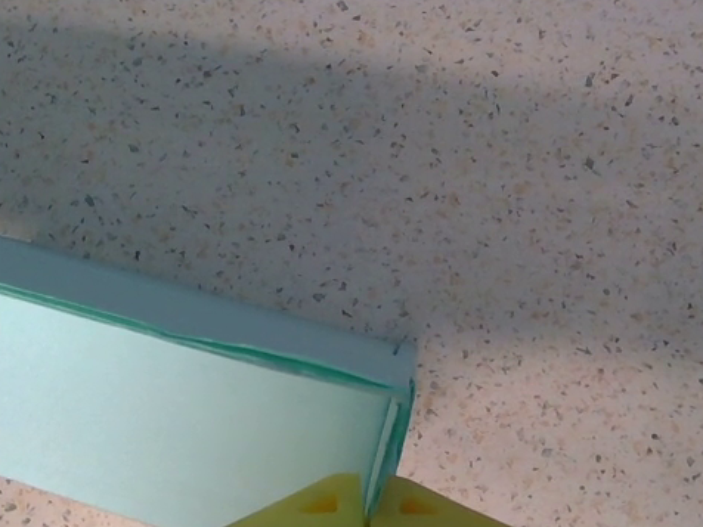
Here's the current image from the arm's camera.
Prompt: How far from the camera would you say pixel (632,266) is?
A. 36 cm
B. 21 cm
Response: B

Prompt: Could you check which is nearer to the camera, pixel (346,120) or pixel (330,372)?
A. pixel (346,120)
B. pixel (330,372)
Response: B

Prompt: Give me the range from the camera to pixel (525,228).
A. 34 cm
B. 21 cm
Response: B

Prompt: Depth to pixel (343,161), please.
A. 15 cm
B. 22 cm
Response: B

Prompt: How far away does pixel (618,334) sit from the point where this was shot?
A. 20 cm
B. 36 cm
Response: A

